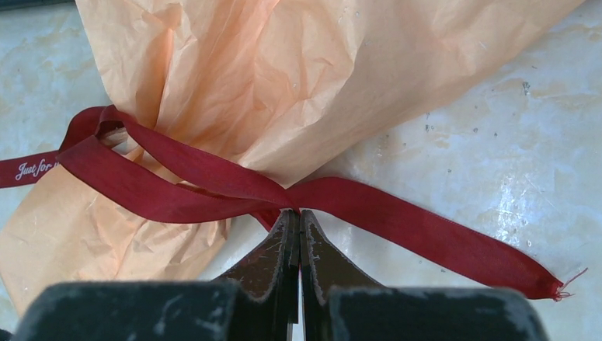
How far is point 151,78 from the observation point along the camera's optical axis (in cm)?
17.0

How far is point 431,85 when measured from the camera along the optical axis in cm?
14.7

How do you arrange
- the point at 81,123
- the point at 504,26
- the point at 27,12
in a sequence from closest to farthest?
1. the point at 504,26
2. the point at 81,123
3. the point at 27,12

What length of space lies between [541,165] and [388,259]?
0.313 feet

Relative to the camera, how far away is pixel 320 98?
0.135 metres

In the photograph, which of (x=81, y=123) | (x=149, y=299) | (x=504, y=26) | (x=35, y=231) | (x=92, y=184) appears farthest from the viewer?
(x=35, y=231)

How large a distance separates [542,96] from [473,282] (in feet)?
0.343

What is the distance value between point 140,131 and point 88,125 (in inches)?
2.16

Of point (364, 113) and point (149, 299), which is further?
point (364, 113)

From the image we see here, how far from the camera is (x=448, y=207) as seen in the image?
0.185 meters

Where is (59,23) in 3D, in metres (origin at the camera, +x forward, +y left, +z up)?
(0.282, 0.202, 0.123)

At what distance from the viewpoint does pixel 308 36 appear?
134 millimetres

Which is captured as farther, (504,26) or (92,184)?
(92,184)

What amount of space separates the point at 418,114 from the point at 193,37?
114 millimetres

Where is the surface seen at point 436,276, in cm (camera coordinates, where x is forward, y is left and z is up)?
(18.9, -7.7, -6.0)

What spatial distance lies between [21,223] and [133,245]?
0.090 m

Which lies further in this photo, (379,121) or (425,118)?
(425,118)

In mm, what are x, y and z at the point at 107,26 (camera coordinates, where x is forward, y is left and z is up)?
(159, 92, 68)

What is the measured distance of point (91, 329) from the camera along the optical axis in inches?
1.22

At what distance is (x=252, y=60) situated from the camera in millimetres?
177

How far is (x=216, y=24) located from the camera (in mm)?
159

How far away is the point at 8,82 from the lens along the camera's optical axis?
1.007 ft

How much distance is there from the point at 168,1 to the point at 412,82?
0.115m
